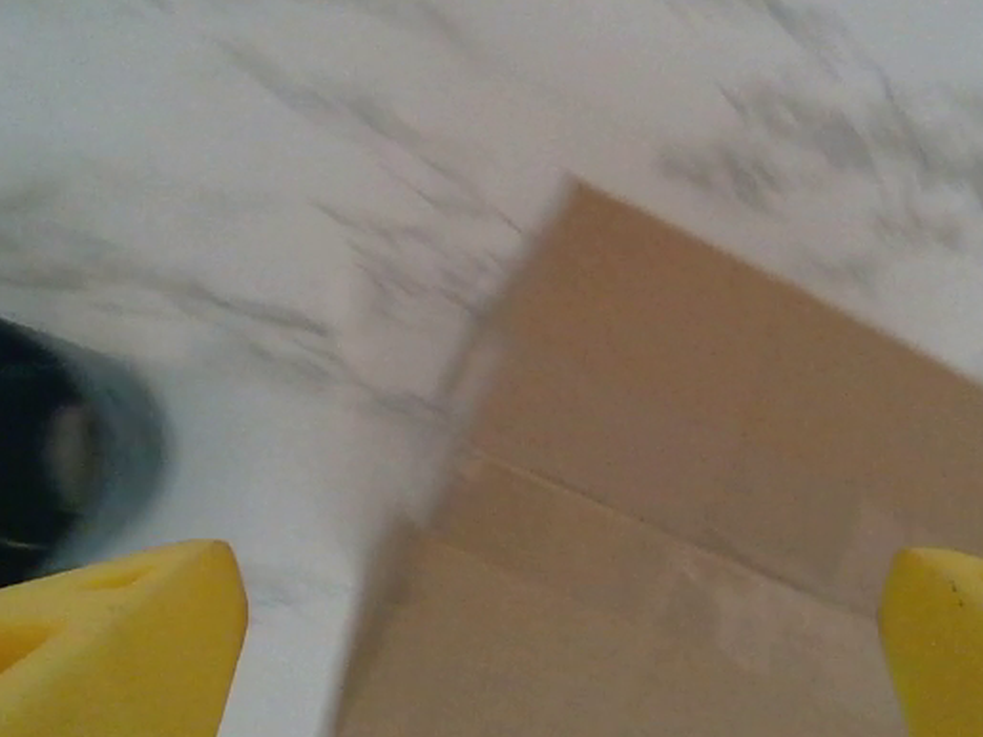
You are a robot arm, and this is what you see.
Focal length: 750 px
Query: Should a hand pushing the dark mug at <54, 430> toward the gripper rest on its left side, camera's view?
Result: Yes
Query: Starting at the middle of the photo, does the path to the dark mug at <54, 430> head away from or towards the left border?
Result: Towards
